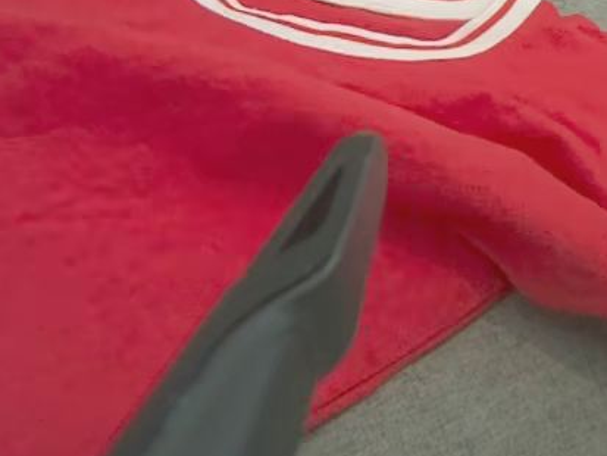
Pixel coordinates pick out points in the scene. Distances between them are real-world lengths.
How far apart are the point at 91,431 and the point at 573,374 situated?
0.422ft

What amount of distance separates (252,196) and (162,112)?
0.035 metres

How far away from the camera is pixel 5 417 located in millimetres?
173

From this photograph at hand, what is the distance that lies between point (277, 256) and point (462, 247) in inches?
5.68

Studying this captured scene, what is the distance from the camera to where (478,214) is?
0.667 feet

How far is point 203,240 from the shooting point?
0.215 m

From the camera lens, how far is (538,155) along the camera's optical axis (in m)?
0.234

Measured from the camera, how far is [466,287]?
219 millimetres

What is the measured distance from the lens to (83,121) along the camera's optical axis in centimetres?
22.6

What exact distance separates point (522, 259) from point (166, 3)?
162 millimetres

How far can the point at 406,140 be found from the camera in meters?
0.207

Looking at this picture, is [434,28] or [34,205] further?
[434,28]

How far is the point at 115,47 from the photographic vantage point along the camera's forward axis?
0.731ft

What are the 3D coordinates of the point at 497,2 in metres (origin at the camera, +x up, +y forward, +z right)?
(0.102, 0.308, 0.085)

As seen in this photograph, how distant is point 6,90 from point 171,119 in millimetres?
45

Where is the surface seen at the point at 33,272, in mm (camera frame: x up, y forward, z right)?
(-10, 197, -63)

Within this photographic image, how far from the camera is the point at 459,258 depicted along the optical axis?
0.222m

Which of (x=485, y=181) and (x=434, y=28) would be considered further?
(x=434, y=28)

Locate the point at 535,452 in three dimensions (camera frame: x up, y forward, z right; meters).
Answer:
(-0.063, 0.199, 0.063)

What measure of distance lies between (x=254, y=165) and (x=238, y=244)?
0.94 inches
